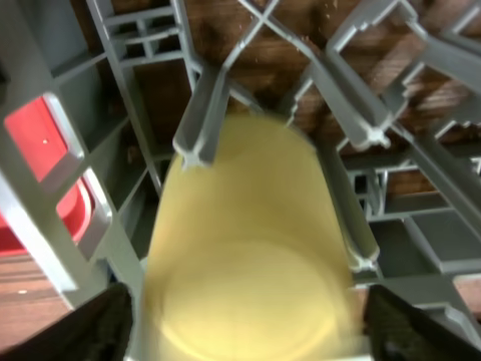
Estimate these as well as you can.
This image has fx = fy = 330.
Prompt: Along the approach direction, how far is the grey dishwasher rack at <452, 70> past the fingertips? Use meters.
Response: 0.067 meters

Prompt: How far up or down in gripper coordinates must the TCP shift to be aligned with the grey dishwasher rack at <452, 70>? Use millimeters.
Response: up by 57 millimeters

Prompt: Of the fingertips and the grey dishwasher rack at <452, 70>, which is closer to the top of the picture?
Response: the grey dishwasher rack at <452, 70>

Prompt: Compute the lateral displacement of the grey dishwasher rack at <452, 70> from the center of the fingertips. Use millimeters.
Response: right by 83 millimeters

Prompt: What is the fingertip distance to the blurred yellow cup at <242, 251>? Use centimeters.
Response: 2.4 centimeters

